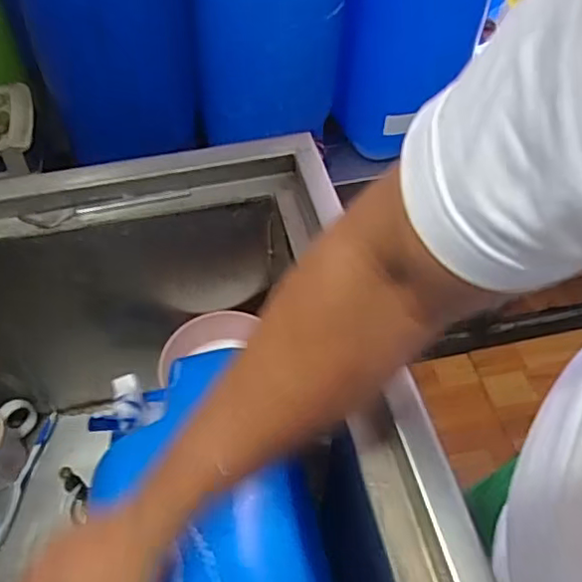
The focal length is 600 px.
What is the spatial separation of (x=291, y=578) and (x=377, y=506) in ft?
0.248

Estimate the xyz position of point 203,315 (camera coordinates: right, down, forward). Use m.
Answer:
(-0.109, 0.030, 0.747)

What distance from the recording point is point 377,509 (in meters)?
0.435

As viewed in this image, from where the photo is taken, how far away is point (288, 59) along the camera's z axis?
2.414ft

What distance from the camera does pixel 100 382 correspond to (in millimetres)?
875

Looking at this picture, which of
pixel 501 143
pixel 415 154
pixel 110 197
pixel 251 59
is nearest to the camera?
pixel 501 143

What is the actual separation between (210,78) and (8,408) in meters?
0.497

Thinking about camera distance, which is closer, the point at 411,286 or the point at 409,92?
the point at 411,286

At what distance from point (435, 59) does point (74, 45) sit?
0.506 meters

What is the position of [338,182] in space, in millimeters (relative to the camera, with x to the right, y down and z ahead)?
(73, -167, 914)

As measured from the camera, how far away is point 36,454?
816mm

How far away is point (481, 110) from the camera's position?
0.258 metres

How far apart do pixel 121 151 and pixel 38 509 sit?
0.478m

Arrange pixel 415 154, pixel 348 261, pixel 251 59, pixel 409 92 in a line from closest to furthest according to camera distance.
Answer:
pixel 415 154
pixel 348 261
pixel 251 59
pixel 409 92

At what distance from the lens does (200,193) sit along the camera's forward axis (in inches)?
23.70

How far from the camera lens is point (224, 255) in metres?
0.683

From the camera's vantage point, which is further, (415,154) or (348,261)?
(348,261)

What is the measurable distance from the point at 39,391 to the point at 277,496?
1.663 feet

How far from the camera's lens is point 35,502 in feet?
2.563

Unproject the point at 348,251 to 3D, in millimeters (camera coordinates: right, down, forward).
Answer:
(32, -23, 336)

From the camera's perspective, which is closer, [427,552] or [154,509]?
[154,509]

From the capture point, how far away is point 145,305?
0.917 metres

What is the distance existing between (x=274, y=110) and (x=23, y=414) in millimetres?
531
